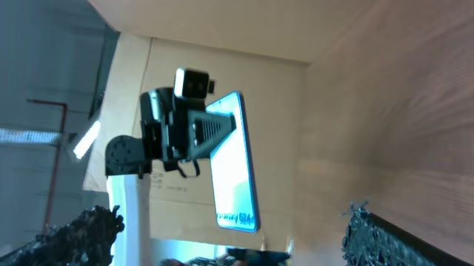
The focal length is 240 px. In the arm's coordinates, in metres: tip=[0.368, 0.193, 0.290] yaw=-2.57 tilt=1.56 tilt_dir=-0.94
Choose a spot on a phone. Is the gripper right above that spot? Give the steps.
Phone: at (238, 214)
Going straight down, the gripper lands: right of the picture
Error right in the picture ≈ -0.132 m
Error up in the picture ≈ 0.127 m
Picture right, in the arm's axes = (cos(yaw), sin(yaw)) = (cos(-2.57), sin(-2.57)) = (-0.841, -0.541)
Picture up, in the arm's axes = (-sin(yaw), cos(yaw)) = (0.541, -0.841)
Move = error right * picture right + error up * picture up = -0.132 * (-0.841, -0.541) + 0.127 * (0.541, -0.841) = (0.180, -0.035) m
New position = tip + move = (0.368, 0.193) + (0.180, -0.035) = (0.548, 0.158) m
Distance to move = sqrt(0.180^2 + (-0.035)^2) = 0.183 m
Lined up (within 0.02 m)? 0.183 >= 0.02, so no
